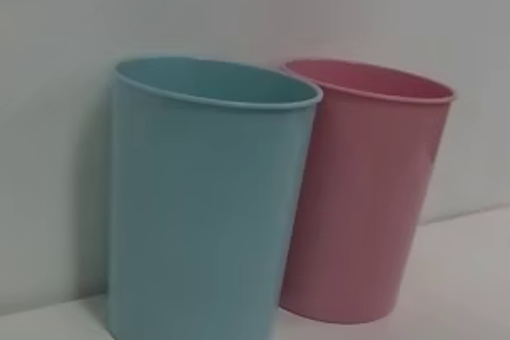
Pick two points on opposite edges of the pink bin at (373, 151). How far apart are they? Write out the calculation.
True size: about 26.4 cm
Opposite edges: (365, 321), (370, 66)
Size in pixels = sqrt((370 - 365)^2 + (321 - 66)^2) = 255 px
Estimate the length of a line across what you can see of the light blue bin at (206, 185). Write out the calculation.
True size: about 14.4 cm
Opposite edges: (111, 195), (290, 231)
Size in pixels = sqrt((290 - 111)^2 + (231 - 195)^2) = 183 px
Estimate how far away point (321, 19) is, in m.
0.655
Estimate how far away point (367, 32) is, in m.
0.697
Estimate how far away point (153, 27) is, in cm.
55.2
